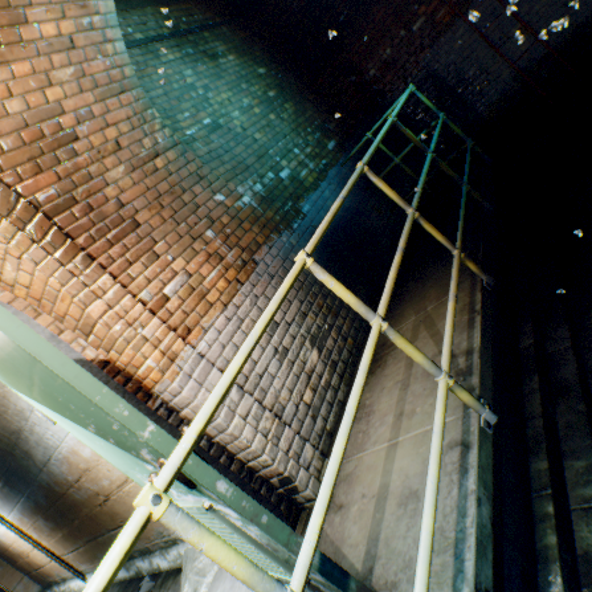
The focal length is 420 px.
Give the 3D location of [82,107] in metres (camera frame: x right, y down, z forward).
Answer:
(-1.56, -1.38, 2.97)

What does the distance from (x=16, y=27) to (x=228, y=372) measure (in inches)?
103

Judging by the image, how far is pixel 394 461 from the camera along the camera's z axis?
8.51 ft

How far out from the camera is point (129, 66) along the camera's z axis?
3.33 meters

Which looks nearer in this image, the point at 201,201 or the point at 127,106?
the point at 127,106

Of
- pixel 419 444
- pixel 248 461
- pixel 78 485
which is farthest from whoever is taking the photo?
pixel 78 485

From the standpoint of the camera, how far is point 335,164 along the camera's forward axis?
5.83 metres

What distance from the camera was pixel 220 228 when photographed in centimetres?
383

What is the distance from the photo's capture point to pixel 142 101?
3.48 metres

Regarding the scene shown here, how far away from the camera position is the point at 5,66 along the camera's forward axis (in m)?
2.46

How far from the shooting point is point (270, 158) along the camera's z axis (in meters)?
4.99

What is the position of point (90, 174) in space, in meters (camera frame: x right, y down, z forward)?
(-1.50, -0.90, 3.00)

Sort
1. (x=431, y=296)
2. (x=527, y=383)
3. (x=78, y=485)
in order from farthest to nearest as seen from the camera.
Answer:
(x=78, y=485) > (x=431, y=296) > (x=527, y=383)

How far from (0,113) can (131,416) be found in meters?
2.08

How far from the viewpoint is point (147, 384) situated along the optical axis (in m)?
2.83

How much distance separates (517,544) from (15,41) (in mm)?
4039

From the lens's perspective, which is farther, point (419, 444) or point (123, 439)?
point (419, 444)

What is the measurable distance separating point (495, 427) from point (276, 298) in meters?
1.56

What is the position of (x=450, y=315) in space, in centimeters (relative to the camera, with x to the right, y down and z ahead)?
(93, 11, 260)

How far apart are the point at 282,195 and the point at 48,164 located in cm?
252

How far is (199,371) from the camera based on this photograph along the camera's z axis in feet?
9.60

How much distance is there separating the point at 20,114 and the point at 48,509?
4.69m

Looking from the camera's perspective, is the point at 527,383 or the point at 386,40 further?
the point at 386,40
